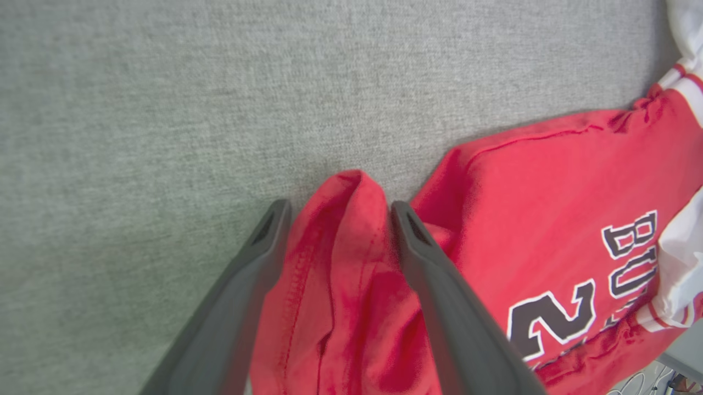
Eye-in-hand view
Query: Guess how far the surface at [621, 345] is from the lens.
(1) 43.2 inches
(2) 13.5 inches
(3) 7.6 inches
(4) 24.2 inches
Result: 3
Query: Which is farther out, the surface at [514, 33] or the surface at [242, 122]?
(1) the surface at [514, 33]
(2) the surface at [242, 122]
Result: 1
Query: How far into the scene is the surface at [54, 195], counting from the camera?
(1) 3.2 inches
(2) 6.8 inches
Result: 1
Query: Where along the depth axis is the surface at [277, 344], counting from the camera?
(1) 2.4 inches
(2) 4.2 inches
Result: 2
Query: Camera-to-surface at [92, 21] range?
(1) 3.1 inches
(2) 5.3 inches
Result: 1
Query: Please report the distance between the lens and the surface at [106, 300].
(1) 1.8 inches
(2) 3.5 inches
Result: 2
